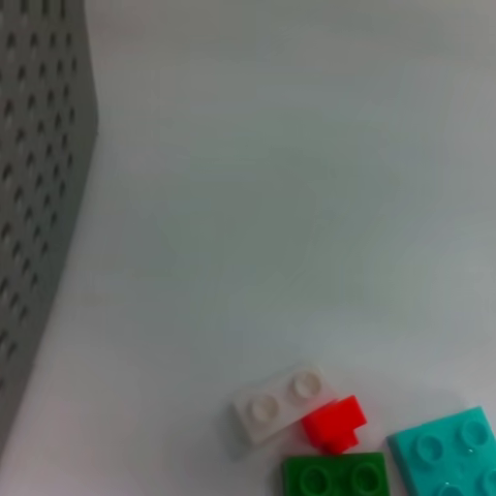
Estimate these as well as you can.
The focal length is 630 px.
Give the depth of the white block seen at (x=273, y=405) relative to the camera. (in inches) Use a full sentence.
The distance from the camera to the white block seen at (x=273, y=405) is 7.6 in.
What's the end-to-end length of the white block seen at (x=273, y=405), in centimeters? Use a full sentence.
The true length of the white block seen at (x=273, y=405), not its pixel size, is 2.9 cm.
